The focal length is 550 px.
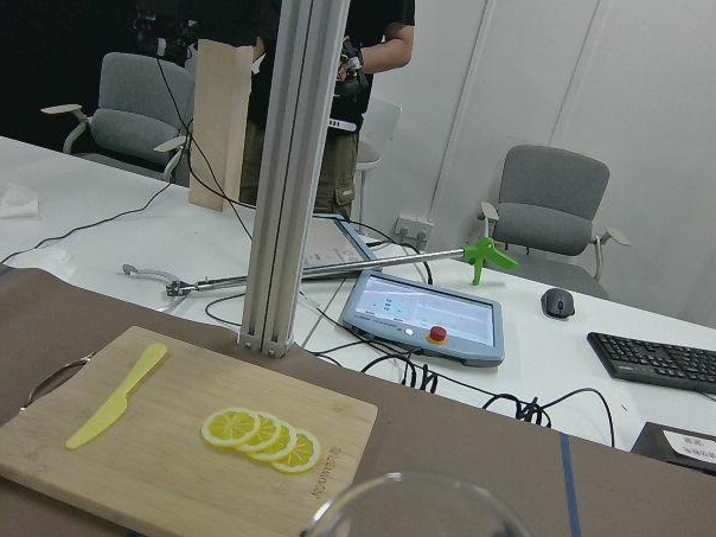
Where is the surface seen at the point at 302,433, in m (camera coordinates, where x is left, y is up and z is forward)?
(0.058, -0.175, 0.585)

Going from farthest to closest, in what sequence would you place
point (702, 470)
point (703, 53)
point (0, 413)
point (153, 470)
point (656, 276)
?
1. point (656, 276)
2. point (703, 53)
3. point (702, 470)
4. point (0, 413)
5. point (153, 470)

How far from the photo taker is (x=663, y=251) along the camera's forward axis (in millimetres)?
2465

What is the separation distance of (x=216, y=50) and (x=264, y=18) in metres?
0.139

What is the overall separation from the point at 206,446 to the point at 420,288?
2.170 ft

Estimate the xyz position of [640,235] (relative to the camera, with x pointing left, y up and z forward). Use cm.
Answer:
(-127.9, 15.0, 246.0)

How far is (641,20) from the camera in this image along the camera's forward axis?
2.119 m

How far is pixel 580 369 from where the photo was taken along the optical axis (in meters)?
1.025

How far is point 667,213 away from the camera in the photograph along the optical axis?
2396mm

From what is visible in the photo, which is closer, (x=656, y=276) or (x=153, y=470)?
(x=153, y=470)

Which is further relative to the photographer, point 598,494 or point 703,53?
point 703,53

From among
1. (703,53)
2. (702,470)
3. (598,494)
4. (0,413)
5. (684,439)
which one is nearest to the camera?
(0,413)

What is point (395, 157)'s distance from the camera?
254.3 cm

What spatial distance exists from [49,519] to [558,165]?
7.145 ft

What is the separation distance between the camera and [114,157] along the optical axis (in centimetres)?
244.6

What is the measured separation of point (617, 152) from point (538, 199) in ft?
1.345

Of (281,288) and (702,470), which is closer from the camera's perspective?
(281,288)

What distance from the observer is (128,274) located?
103.2cm

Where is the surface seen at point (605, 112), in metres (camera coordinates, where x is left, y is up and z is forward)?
(-1.039, 0.658, 2.283)

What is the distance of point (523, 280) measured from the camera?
1339 mm

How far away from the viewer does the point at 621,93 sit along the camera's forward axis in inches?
88.20

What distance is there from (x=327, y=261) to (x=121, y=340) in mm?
553

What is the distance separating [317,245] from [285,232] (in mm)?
586
